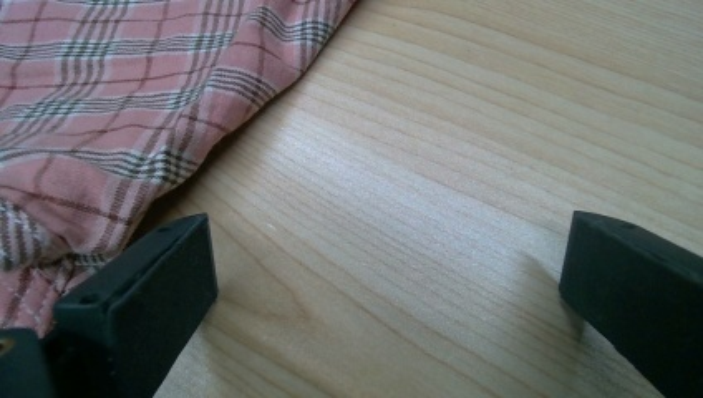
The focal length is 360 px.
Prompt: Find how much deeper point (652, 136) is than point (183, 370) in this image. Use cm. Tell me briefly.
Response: Relative to the camera, point (652, 136) is deeper than point (183, 370) by 3cm.

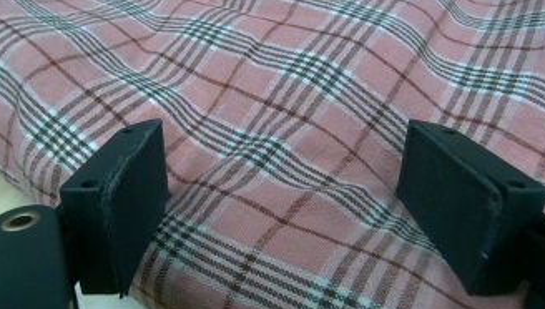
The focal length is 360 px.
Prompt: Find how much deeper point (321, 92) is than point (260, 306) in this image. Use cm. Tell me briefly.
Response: Relative to the camera, point (321, 92) is deeper than point (260, 306) by 5cm.

